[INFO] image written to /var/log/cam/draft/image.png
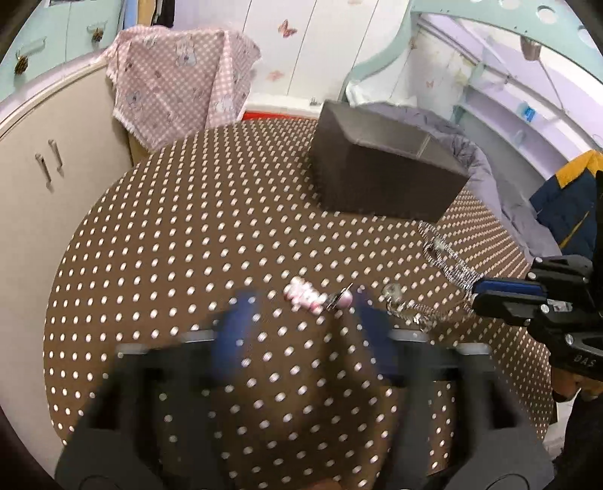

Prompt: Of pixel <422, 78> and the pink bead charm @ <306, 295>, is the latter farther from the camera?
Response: No

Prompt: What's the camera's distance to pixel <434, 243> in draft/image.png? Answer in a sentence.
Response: I'd estimate 201 millimetres.

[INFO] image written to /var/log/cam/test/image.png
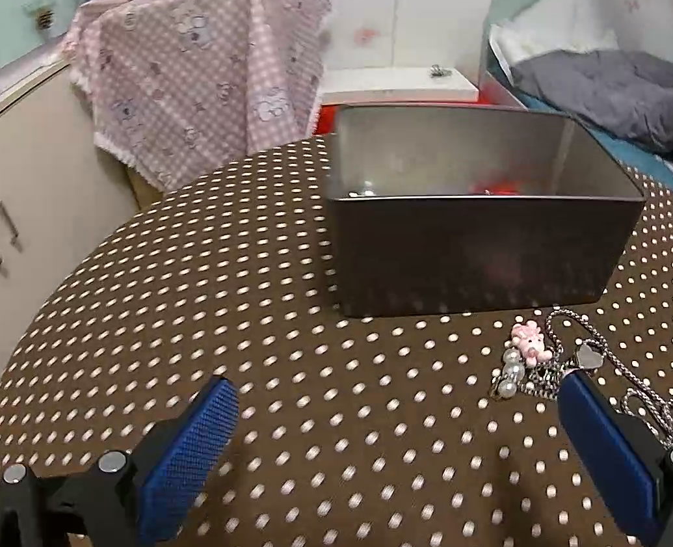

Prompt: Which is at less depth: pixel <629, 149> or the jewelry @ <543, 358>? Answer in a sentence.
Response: The jewelry @ <543, 358> sits closer.

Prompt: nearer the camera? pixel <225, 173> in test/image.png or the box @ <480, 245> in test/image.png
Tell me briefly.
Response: the box @ <480, 245> in test/image.png

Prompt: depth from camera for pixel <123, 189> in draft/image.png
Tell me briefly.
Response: Looks like 153 millimetres.

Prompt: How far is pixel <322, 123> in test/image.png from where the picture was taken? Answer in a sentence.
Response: The depth is 1283 millimetres.

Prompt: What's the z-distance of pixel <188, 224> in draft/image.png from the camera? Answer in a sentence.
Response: The camera is 149 millimetres from pixel <188, 224> in draft/image.png.

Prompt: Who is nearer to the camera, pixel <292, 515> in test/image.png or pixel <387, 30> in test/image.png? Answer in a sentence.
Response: Pixel <292, 515> in test/image.png is in front.

